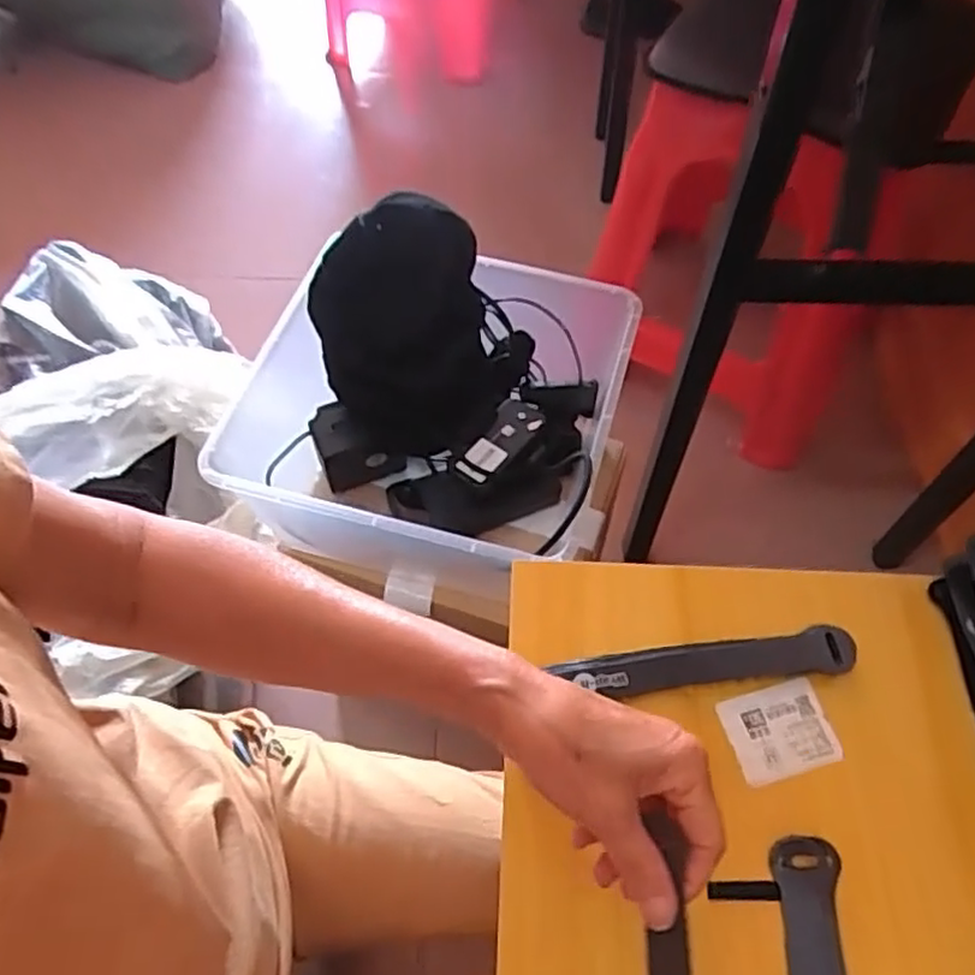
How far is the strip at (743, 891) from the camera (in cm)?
38.7
